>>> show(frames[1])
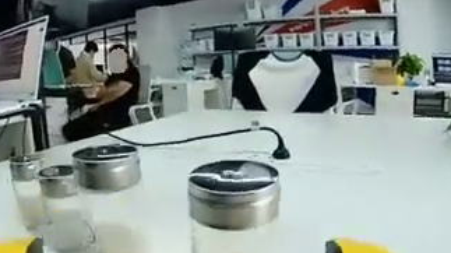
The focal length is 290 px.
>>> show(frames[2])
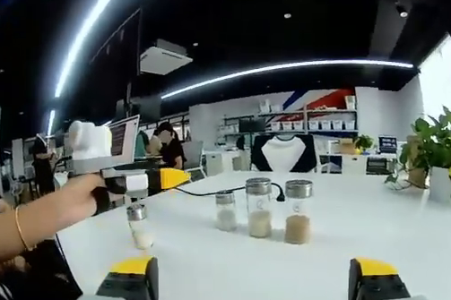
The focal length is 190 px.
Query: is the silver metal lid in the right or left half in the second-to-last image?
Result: Left
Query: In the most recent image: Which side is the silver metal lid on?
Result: Right
